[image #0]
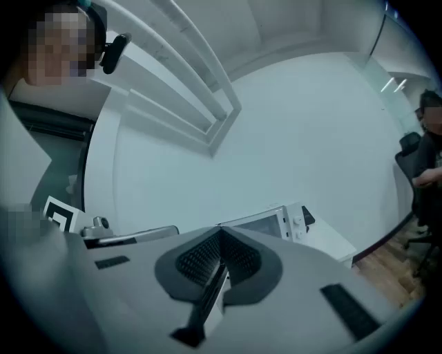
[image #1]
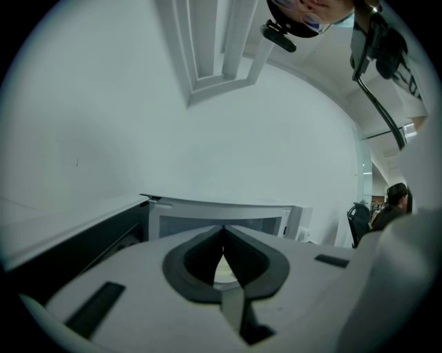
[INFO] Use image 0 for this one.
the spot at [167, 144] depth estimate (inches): 26.5
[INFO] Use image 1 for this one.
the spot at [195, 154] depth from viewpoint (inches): 27.6
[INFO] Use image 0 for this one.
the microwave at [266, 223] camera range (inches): 25.5
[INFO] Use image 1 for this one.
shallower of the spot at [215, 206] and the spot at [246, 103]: spot at [215, 206]
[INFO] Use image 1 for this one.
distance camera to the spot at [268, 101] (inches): 31.4
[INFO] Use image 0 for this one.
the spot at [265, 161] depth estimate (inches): 36.6
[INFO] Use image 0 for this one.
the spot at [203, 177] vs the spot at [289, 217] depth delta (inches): 21.0
